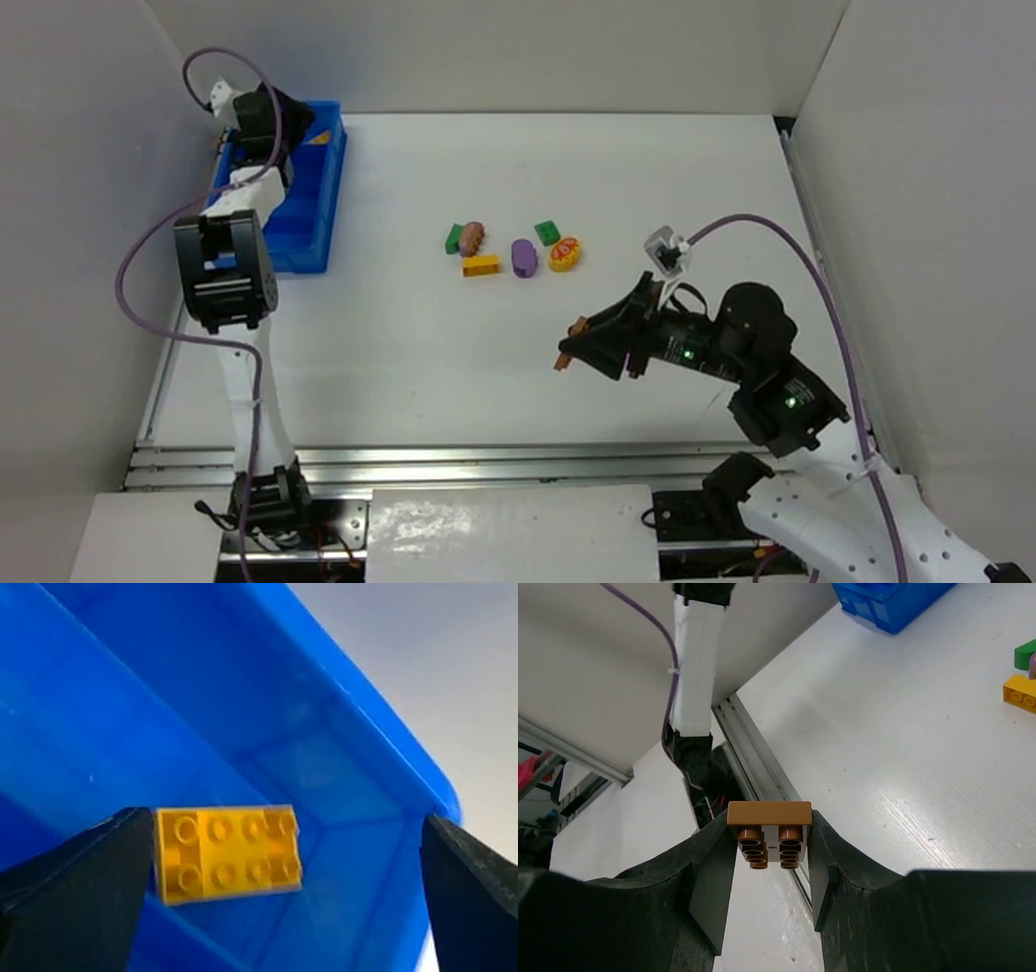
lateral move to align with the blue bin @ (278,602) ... left: 3 millimetres
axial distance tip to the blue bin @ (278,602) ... 63 millimetres
